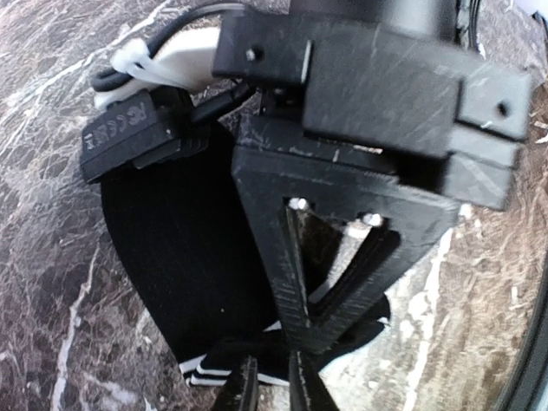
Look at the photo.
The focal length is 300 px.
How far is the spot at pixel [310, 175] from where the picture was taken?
3.0 inches

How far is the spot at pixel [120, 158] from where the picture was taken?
3.7 inches

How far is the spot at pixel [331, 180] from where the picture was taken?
3.0 inches

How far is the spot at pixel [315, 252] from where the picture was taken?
5.3 inches

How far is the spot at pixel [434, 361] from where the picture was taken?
5.0 inches

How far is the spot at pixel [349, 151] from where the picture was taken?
2.9 inches

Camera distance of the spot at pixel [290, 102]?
3.0 inches

